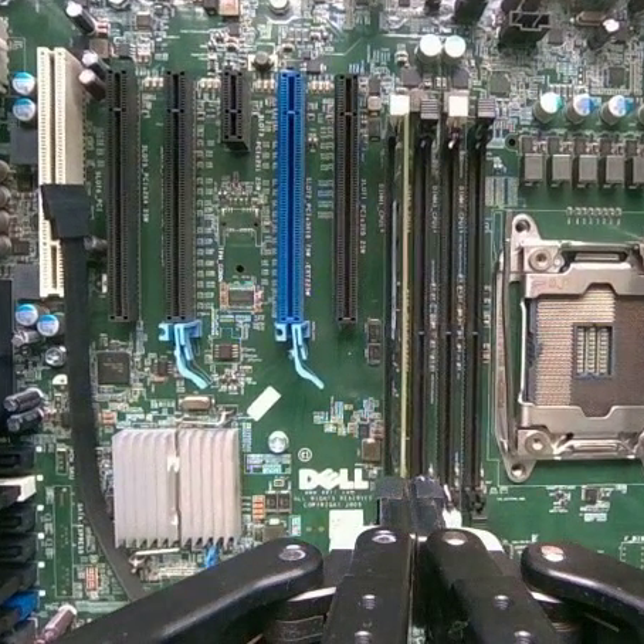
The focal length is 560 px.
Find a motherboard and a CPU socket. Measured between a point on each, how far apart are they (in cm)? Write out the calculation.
Motherboard: pixel (392, 328), depth ≈ 21.4 cm
CPU socket: pixel (590, 368), depth ≈ 21.8 cm
Offset across the image ≈ 7.9 cm
Depth offset = 21.8 - 21.4 = 0.4 cm
Distance = √(offset across the image² + depth offset²) = √(7.9² + 0.4²) = 7.9 cm
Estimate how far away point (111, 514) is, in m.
0.210
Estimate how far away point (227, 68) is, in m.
0.208
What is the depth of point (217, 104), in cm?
20.9
